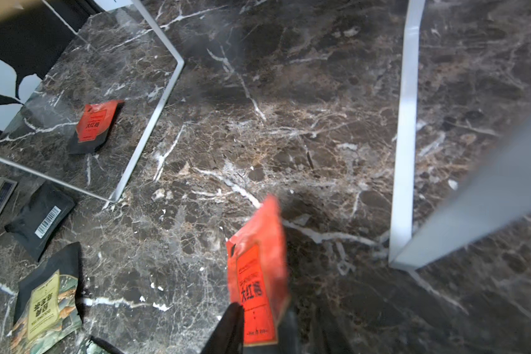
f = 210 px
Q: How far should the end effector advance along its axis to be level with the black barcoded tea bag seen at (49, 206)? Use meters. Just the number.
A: 0.167
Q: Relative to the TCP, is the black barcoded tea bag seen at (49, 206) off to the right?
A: no
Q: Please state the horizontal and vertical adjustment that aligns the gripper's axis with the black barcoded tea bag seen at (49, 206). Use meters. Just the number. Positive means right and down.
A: (-0.290, 0.051)
